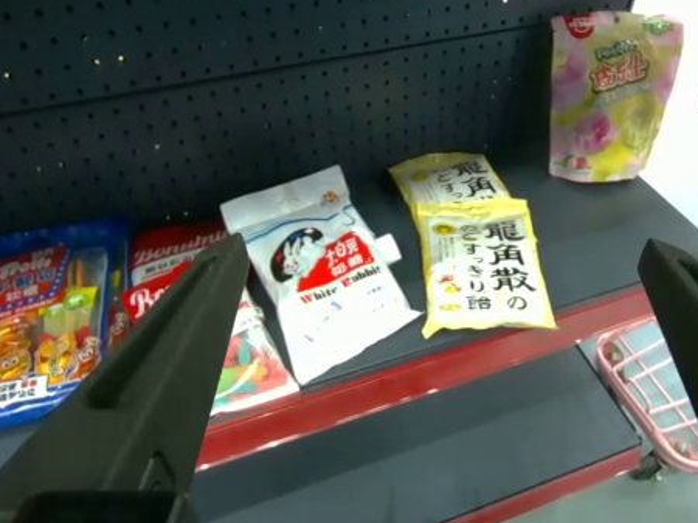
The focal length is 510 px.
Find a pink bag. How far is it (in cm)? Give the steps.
Position in the image: (613, 90)
Opposite edges: (551, 96), (667, 98)
Apparent span = √((667 - 551)² + (98 - 96)²) = 116 px
Actual span ≈ 15.0 cm
Depth = focal length × actual span / apparent span = 510 × 15.0 / 116 = 65.9 cm
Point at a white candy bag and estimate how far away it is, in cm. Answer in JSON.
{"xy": [320, 269], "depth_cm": 51.7}
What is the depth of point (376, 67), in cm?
58.6
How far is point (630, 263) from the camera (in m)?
0.587
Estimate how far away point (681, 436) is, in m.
0.894
